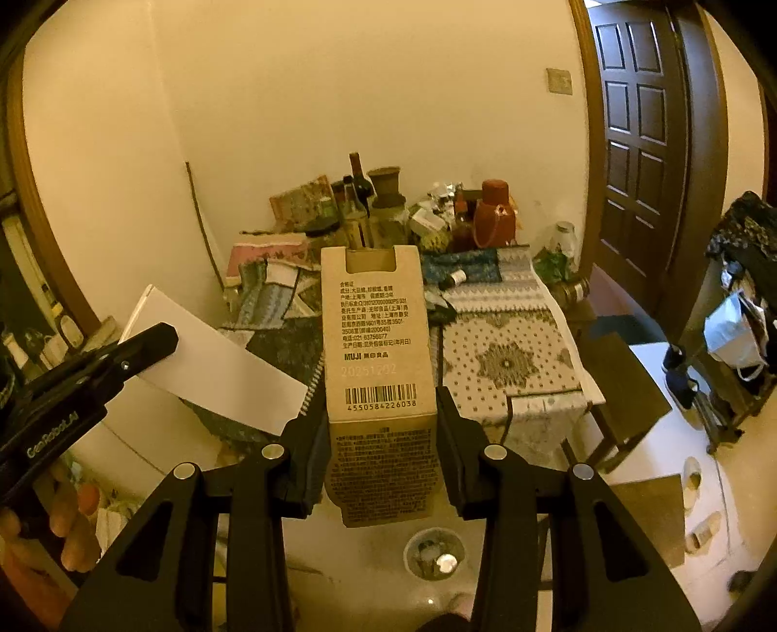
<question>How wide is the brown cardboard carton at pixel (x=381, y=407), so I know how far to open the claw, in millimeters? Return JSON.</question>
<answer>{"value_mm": 37}</answer>
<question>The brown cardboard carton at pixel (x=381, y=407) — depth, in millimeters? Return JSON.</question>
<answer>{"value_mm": 101}</answer>
